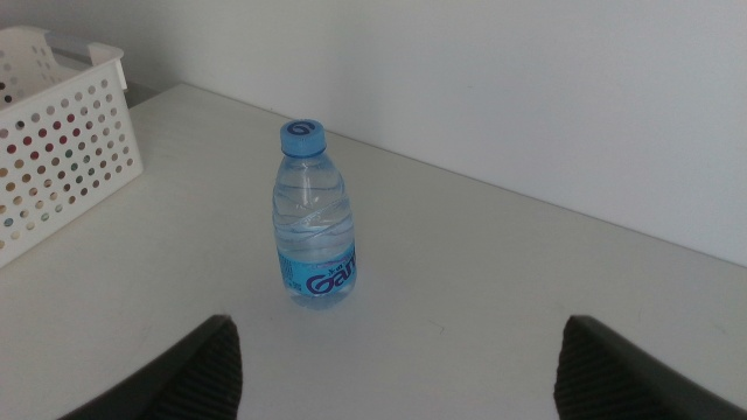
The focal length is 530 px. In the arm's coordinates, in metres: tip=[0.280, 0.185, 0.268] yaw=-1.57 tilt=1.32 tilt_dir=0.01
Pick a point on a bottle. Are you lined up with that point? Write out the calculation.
Bottle: at (312, 215)
Spot straight below the gripper: below the image
Offset right in the image ≈ -0.055 m
Offset up in the image ≈ 0.238 m
Image right, in the arm's axes = (cos(yaw), sin(yaw)) = (cos(-1.57), sin(-1.57)) = (0.001, -1.000)
Image up, in the arm's axes = (-sin(yaw), cos(yaw)) = (1.000, 0.001)
Move = offset right · image right + offset up · image up = -0.055 · (0.001, -1.000) + 0.238 · (1.000, 0.001) = (0.238, 0.055) m
New position = tip + move = (0.280, 0.185) + (0.238, 0.055) = (0.518, 0.240) m
Length of the move = √(0.238² + 0.055²) = 0.244 m
Lined up (within 0.02 m)? 0.244 ≥ 0.02, so no
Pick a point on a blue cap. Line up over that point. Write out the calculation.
Blue cap: at (301, 133)
Spot straight below the gripper: below the image
Offset right in the image ≈ -0.060 m
Offset up in the image ≈ 0.256 m
Image right, in the arm's axes = (cos(yaw), sin(yaw)) = (cos(-1.57), sin(-1.57)) = (0.001, -1.000)
Image up, in the arm's axes = (-sin(yaw), cos(yaw)) = (1.000, 0.001)
Move = offset right · image right + offset up · image up = -0.060 · (0.001, -1.000) + 0.256 · (1.000, 0.001) = (0.256, 0.060) m
New position = tip + move = (0.280, 0.185) + (0.256, 0.060) = (0.536, 0.245) m
Length of the move = √(0.256² + 0.060²) = 0.263 m
Lined up before moving (within 0.02 m)? 0.263 ≥ 0.02, so no
